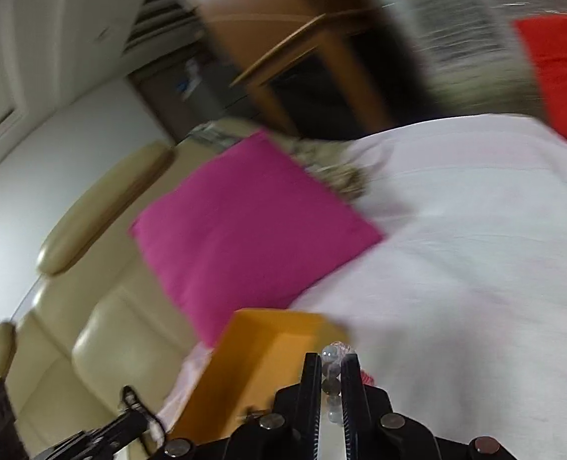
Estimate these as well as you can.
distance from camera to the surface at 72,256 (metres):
0.67
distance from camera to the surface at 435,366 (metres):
0.26
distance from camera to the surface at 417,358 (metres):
0.29
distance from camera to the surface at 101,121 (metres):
3.62
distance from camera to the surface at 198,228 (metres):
0.54
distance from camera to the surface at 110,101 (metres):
3.69
